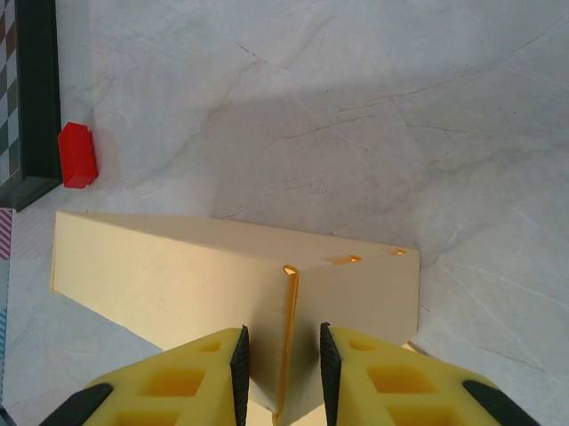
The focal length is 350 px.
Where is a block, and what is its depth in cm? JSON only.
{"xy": [77, 155], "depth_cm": 36.2}
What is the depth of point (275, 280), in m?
0.089
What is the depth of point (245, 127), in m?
0.237
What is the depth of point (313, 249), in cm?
12.5
